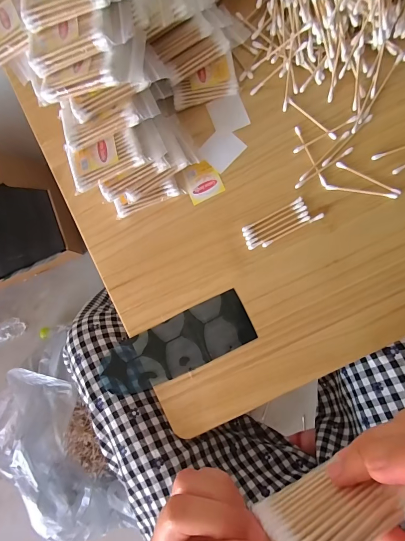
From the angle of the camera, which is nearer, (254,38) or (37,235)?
(254,38)

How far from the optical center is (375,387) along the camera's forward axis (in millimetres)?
325

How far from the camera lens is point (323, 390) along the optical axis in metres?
0.412

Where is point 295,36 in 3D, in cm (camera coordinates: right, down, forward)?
(9.6, -23.9, 34.8)

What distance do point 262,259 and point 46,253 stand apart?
2.279 ft

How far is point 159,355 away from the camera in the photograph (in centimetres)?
34.3

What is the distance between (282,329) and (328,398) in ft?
0.503

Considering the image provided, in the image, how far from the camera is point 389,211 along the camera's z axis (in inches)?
13.15

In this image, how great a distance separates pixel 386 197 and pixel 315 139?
9.6 cm

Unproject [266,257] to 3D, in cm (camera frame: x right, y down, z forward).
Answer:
(6.9, -1.2, 34.3)

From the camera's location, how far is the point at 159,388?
340 millimetres

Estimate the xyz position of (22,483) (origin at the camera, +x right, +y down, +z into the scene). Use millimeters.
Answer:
(-390, 463, 646)

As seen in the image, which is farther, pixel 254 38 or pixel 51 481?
pixel 51 481

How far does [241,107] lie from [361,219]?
180mm

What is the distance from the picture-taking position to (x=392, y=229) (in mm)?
331

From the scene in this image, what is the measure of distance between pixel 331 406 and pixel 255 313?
0.611 ft

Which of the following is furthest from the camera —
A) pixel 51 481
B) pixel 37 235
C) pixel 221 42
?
pixel 37 235

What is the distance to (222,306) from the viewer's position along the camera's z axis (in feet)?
1.126

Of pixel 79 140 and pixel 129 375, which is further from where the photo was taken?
pixel 129 375

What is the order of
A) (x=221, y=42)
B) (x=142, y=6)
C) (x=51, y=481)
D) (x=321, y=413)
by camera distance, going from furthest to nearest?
(x=51, y=481)
(x=321, y=413)
(x=221, y=42)
(x=142, y=6)

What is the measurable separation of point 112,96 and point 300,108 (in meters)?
0.198

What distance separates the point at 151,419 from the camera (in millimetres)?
329

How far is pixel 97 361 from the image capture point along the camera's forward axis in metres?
0.350
